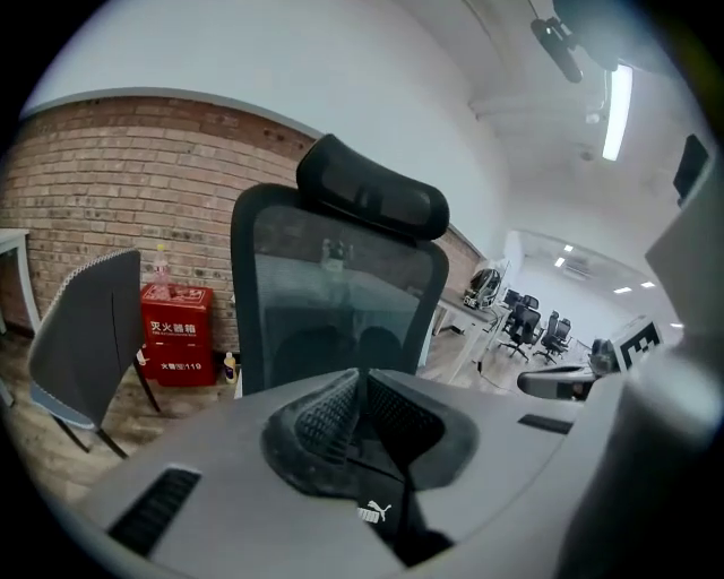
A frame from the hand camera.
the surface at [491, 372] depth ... 173.0cm
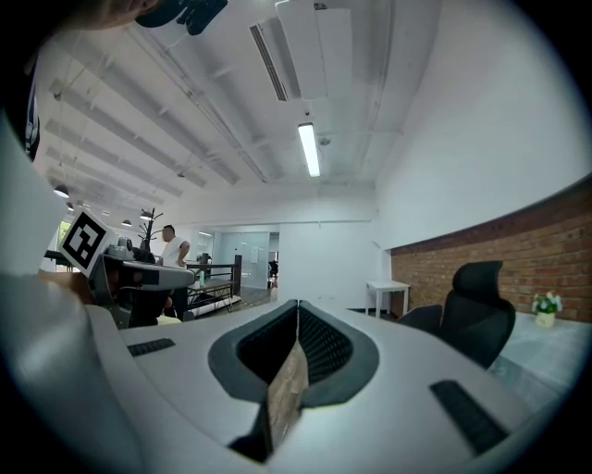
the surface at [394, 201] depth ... 212.1cm
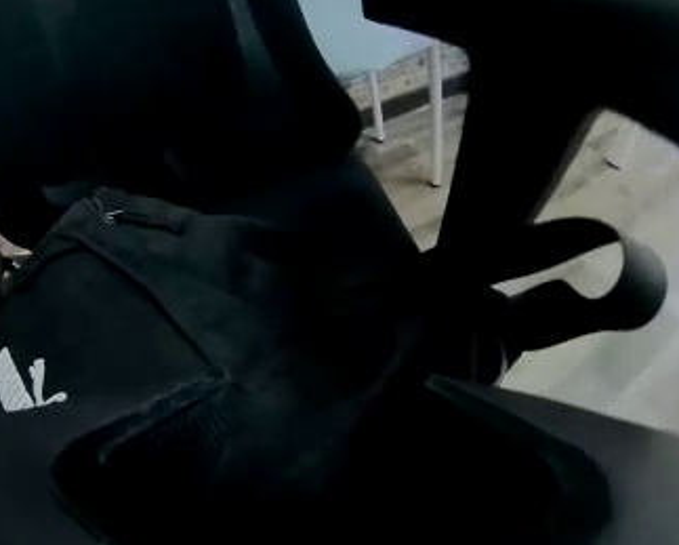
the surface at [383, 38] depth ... 44.4cm
